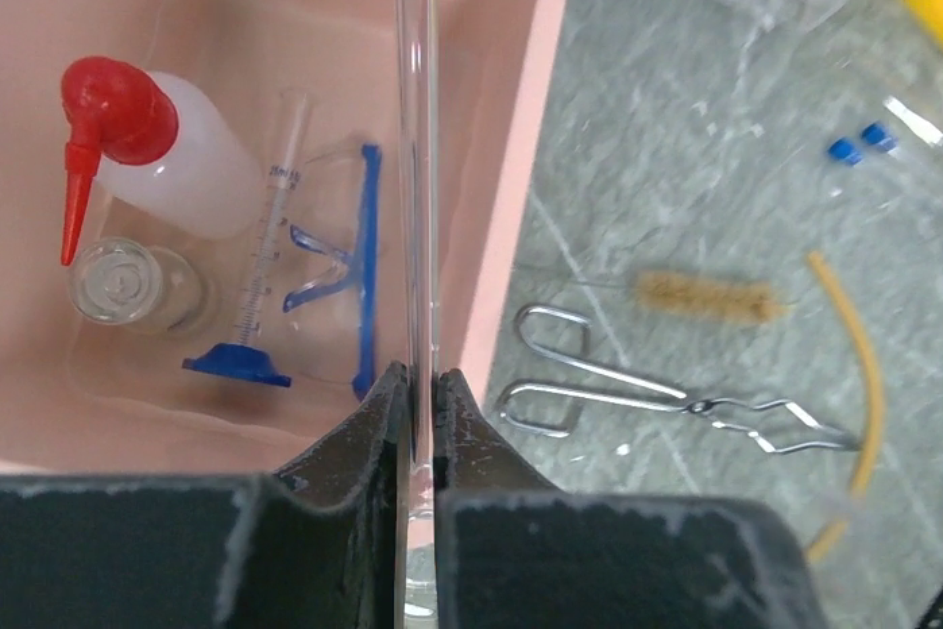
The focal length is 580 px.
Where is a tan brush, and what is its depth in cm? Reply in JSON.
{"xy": [672, 292], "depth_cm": 36.7}
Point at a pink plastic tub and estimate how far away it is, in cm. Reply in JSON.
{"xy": [20, 393], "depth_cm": 24.4}
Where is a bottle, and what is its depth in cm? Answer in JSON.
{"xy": [151, 143], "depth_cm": 22.6}
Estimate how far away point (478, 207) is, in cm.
23.4
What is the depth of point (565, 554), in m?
0.032
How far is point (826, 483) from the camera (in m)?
0.370
